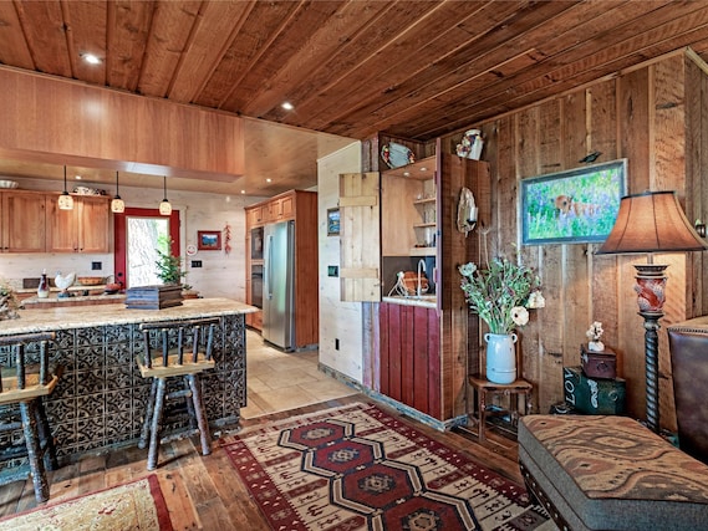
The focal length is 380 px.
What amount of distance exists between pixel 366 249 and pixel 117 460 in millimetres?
2417

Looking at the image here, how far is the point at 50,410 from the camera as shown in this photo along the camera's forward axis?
7.89ft

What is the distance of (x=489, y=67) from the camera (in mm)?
2356

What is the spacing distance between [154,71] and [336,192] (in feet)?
7.14

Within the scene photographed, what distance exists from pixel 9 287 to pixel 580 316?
3.83 metres

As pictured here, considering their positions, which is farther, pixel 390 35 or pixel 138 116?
pixel 138 116

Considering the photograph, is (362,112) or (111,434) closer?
(111,434)

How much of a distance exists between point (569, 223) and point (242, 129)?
8.44 feet

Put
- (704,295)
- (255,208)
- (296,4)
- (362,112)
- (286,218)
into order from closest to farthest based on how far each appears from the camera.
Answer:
(296,4)
(704,295)
(362,112)
(286,218)
(255,208)

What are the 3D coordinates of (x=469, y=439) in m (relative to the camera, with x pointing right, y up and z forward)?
(0.84, -1.27, 2.76)

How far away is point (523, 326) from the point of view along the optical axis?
9.70 ft

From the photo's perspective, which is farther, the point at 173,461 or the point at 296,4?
the point at 173,461

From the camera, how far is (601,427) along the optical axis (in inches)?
69.4

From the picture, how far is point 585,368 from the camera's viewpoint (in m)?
2.33

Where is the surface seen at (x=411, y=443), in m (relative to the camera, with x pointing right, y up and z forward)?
(0.40, -1.25, 2.67)

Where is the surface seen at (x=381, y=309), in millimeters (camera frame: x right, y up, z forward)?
(257, -405, 3539)

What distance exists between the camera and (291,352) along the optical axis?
538cm

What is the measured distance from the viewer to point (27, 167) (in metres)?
4.94

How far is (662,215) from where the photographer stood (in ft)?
6.04

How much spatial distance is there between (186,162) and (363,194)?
1.50 meters

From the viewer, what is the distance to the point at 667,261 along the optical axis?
2201mm

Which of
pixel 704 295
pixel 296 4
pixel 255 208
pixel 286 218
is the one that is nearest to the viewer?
pixel 296 4

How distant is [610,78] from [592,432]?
216cm
